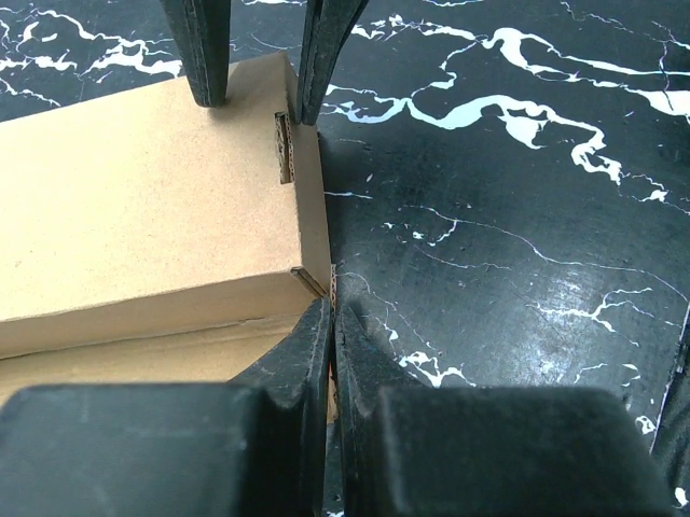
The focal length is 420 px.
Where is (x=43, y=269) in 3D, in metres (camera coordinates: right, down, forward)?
(-0.107, 0.003, 0.152)

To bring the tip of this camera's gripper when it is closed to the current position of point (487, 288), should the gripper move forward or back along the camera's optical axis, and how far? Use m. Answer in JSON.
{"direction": "forward", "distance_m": 0.021}

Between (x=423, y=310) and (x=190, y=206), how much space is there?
3.87 inches

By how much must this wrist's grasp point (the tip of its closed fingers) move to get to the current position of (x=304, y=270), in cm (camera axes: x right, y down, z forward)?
(-0.9, -1.6, -1.1)

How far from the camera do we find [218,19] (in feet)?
0.444

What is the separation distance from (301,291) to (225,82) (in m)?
0.080

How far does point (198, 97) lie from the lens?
0.146m

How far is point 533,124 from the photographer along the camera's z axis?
7.44 inches

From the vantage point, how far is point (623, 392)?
0.150 metres

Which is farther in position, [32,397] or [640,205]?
[640,205]

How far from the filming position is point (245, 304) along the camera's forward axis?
0.157m

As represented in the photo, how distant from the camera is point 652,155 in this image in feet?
0.571

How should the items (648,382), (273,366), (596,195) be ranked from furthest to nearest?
(596,195) → (648,382) → (273,366)

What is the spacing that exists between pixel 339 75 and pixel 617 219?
0.478ft

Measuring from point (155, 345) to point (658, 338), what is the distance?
19.7 cm

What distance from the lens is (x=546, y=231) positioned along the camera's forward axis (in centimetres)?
17.3

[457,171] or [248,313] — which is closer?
[248,313]

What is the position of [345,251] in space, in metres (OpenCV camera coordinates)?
(0.004, -0.004, 0.187)

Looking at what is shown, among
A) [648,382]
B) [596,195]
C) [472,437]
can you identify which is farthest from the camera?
[596,195]

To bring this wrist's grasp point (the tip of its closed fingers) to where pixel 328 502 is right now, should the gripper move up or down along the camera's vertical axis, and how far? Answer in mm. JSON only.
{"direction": "down", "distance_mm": 72}

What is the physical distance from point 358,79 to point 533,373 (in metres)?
0.160

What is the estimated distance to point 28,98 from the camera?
0.259 meters

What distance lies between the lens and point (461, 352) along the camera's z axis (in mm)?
165

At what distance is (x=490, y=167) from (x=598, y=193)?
0.147ft

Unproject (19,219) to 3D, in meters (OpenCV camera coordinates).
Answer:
(-0.123, -0.016, 0.161)

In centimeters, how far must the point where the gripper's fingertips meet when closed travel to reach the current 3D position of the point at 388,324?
3.4

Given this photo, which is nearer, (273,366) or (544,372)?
(273,366)
